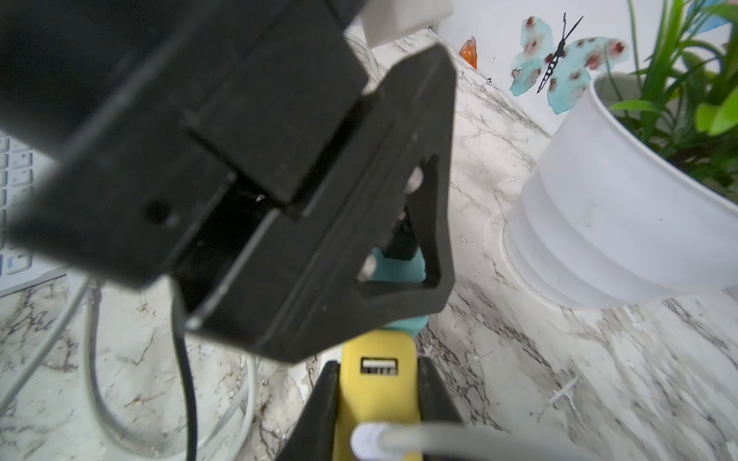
Question: The yellow charger at (377, 395) is less than 4 centimeters from camera, true? (yes/no)
Answer: no

Question: I'd like the distance from the camera to the spot at (579, 90). Reply in plain English.
Answer: The spot at (579, 90) is at a depth of 34.3 centimeters.

Question: What is the depth value of the spot at (493, 322)? Reply in plain English.
Answer: From where the picture was taken, the spot at (493, 322) is about 18.3 centimeters away.

Question: Seen from the camera, which is farther off, the spot at (426, 345) or the spot at (150, 412)? Reply in plain English.
Answer: In terms of distance to the camera, between the spot at (426, 345) and the spot at (150, 412) the larger belongs to the spot at (426, 345).

Question: Can you measure the spot at (608, 279) to the yellow charger at (377, 395)? Reply in plain English.
Answer: Between the spot at (608, 279) and the yellow charger at (377, 395), the distance is 15.6 centimeters.

Question: Is it the spot at (351, 368) or the spot at (608, 279) that's farther from the camera? Reply in plain English.
Answer: Between the spot at (351, 368) and the spot at (608, 279), the one lying at greater depth is the spot at (608, 279).

Question: Find the distance between the spot at (635, 101) and the camera. Reply in plain English.
Answer: The spot at (635, 101) has a depth from the camera of 12.6 centimeters.

